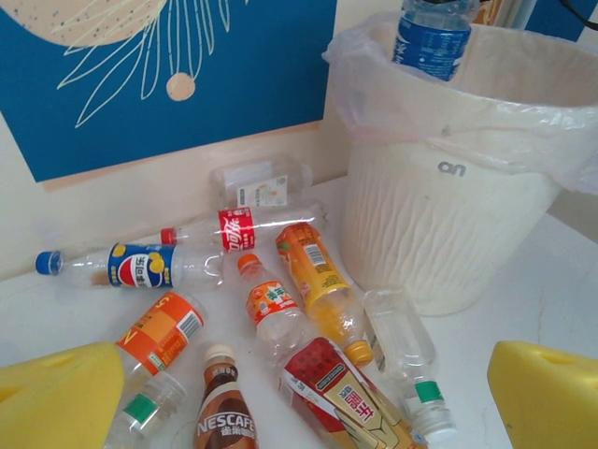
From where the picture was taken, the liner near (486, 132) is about 29 centimeters away.
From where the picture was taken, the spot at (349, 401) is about 33 centimeters away.
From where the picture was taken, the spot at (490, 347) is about 45 centimeters away.
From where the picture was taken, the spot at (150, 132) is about 47 centimeters away.
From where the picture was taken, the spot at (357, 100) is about 36 centimeters away.
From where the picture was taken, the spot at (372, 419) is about 32 centimeters away.
